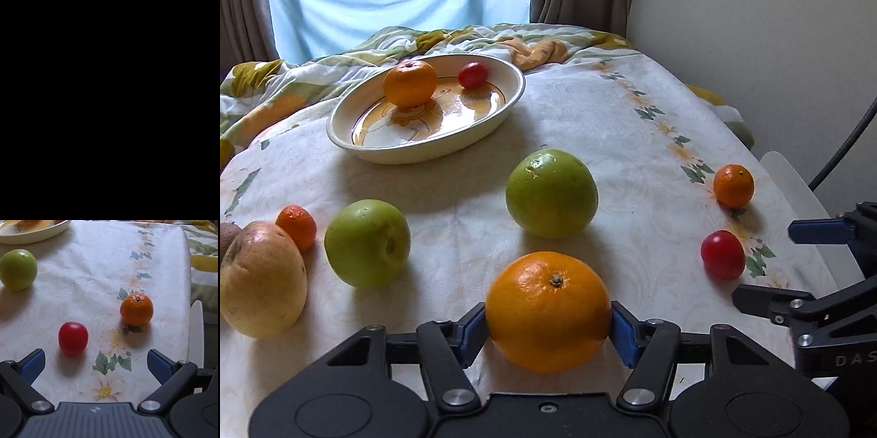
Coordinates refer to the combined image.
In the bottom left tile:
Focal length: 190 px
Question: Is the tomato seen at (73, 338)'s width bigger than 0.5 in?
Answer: yes

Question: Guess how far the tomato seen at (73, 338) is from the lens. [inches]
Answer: The camera is separated from the tomato seen at (73, 338) by 6.7 in.

